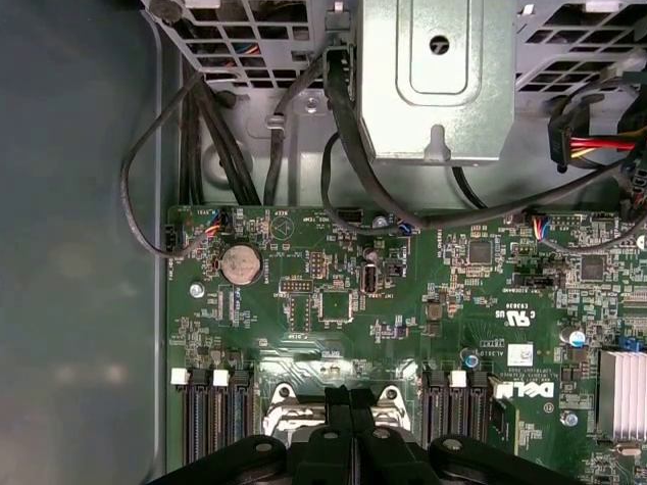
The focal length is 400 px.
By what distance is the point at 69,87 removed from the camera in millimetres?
134

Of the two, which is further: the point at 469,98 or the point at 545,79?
the point at 545,79

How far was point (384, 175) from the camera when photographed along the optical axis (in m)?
0.222

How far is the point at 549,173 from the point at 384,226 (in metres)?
0.098

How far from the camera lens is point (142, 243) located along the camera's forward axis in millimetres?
176

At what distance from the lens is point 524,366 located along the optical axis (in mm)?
208

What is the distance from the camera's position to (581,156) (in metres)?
0.186

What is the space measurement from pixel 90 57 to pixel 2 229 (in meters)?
0.075

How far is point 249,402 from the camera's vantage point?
8.16 inches

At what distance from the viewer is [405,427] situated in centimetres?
20.5

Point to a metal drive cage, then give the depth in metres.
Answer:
(438, 67), 0.126 metres

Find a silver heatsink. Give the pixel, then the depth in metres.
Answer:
(623,395), 0.196 metres

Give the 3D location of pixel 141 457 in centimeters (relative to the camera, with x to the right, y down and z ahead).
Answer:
(-8.7, 10.3, 18.9)

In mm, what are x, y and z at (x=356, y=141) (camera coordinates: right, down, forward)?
(11, -34, 134)

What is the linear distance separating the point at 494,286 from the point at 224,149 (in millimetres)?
159

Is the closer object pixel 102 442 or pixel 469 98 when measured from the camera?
pixel 469 98

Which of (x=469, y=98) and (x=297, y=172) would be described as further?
(x=297, y=172)

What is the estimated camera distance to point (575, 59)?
172 mm

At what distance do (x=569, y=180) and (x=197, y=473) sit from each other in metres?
0.225
